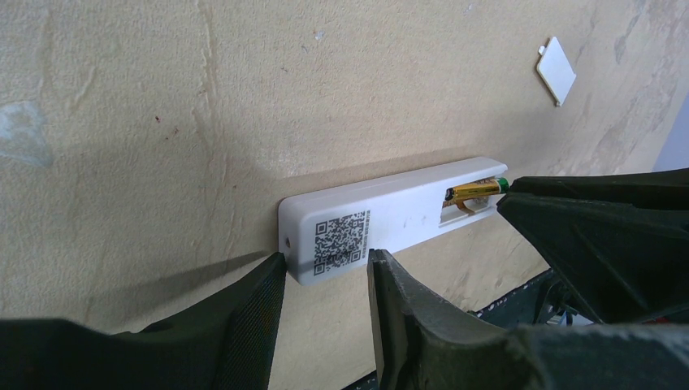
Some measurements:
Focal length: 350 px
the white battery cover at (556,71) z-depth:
25.1cm
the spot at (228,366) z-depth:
7.2cm
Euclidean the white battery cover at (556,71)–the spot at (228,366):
28.1cm
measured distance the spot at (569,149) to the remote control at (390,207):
25.2cm
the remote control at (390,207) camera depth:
16.3cm
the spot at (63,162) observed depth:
9.9cm
